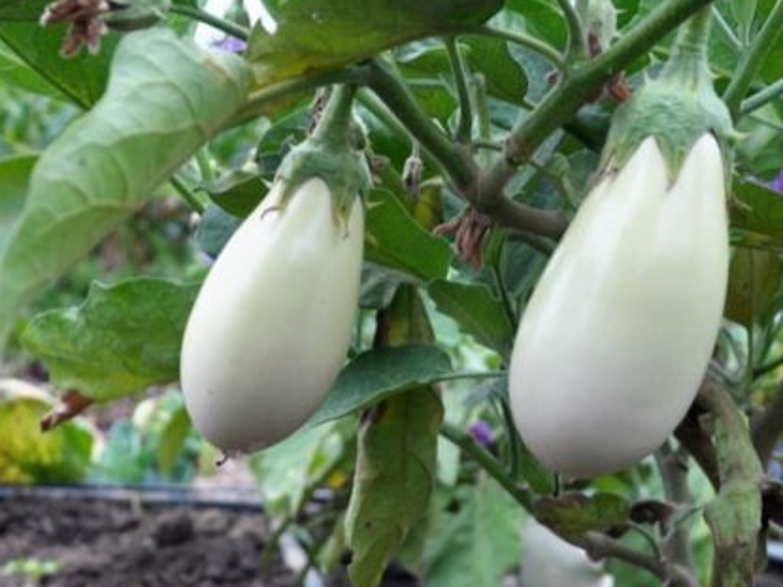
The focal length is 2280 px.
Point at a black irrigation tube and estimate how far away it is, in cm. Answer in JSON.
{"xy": [2, 495], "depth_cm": 225.5}
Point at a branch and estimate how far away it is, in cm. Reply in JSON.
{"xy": [614, 65], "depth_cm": 78.7}
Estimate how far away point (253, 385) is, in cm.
79.5
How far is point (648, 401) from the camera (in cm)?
75.4
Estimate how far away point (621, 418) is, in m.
0.754
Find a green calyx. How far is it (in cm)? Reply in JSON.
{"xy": [674, 100], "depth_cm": 78.8}
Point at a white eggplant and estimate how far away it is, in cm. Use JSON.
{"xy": [625, 316], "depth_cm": 74.6}
